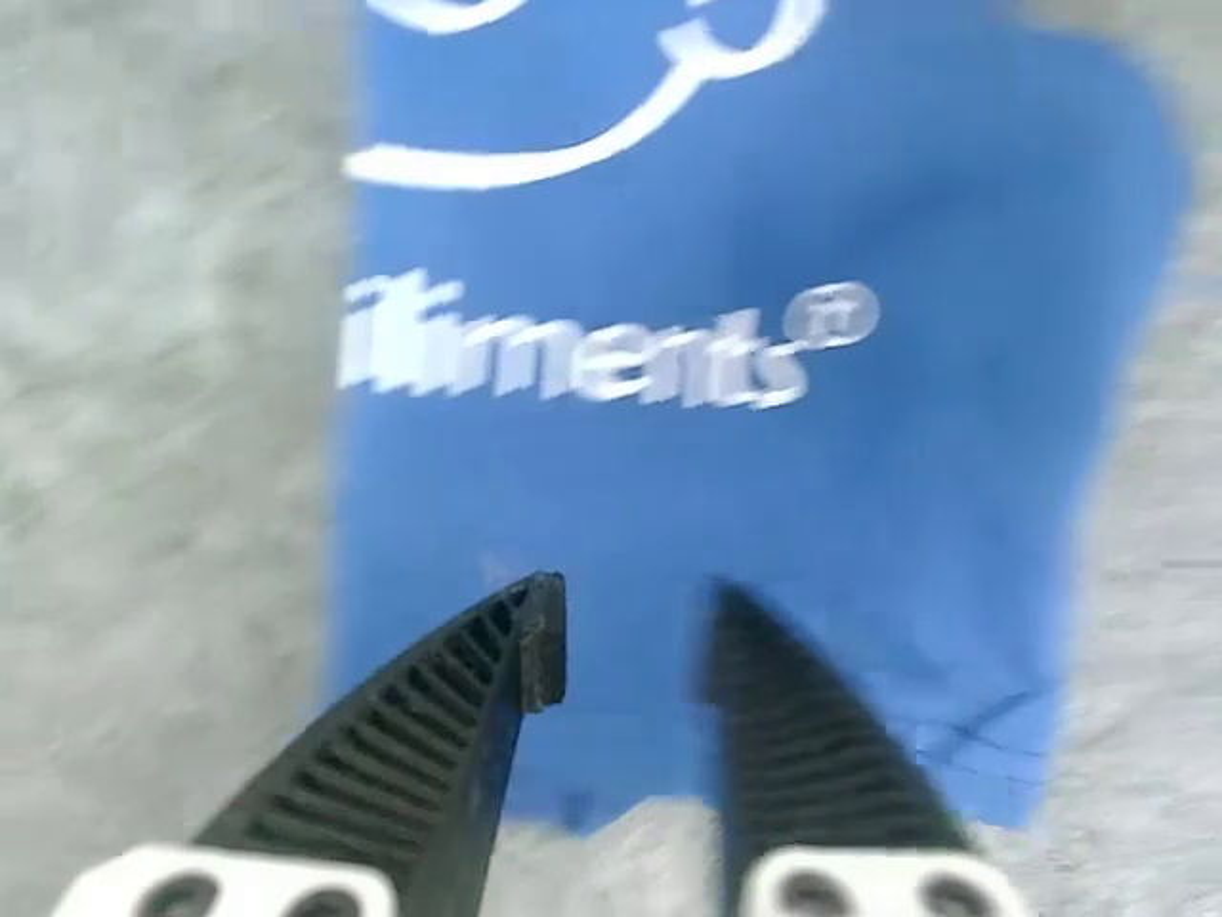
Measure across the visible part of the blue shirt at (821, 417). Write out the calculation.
Real size ≈ 16.0 cm
Edges: (340, 402), (1105, 426)
Size in the image = √((1105 - 340)² + (426 - 402)²) = 765 px
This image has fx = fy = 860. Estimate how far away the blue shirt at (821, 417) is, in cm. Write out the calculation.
Depth = focal length × real size / size in the image = 860 × 16.0 / 765 = 18.0 cm
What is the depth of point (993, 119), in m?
0.17
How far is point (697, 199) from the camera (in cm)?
17.5
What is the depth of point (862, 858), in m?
0.08
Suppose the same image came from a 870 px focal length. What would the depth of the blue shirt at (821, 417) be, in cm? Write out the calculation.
Depth = focal length × real size / size in the image = 870 × 16.0 / 765 = 18.2 cm
